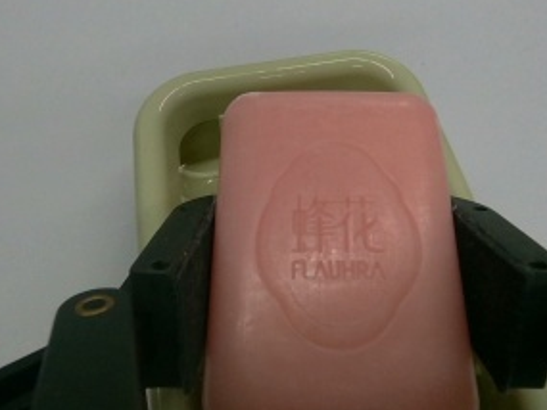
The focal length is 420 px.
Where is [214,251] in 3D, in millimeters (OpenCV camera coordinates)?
(-11, 9, 80)

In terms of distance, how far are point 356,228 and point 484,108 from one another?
11.5 centimetres

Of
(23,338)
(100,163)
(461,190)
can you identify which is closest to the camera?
(461,190)

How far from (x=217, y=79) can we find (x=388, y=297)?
0.083m

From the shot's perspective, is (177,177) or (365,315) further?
(177,177)

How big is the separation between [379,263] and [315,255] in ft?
0.036

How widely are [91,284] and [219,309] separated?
0.245ft

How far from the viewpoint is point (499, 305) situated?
0.226ft

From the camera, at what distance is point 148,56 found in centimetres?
16.8

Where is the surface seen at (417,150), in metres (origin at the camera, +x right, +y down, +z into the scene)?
(0.028, -0.011, 0.079)

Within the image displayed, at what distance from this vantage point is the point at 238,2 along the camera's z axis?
180 millimetres

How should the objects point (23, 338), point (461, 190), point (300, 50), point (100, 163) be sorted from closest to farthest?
1. point (461, 190)
2. point (23, 338)
3. point (100, 163)
4. point (300, 50)

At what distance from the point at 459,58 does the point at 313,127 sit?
0.390 ft

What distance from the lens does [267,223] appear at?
0.074 meters

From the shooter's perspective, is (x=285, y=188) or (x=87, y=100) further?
(x=87, y=100)

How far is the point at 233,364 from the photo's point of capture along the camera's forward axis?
0.225 ft

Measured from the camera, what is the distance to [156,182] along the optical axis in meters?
0.110

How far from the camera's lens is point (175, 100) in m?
0.120

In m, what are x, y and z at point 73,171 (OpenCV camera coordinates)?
(-0.070, -0.012, 0.147)

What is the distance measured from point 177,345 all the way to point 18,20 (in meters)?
0.174

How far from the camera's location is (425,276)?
7.2 cm

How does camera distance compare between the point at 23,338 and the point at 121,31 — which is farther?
the point at 121,31

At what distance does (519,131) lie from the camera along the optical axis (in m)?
0.153
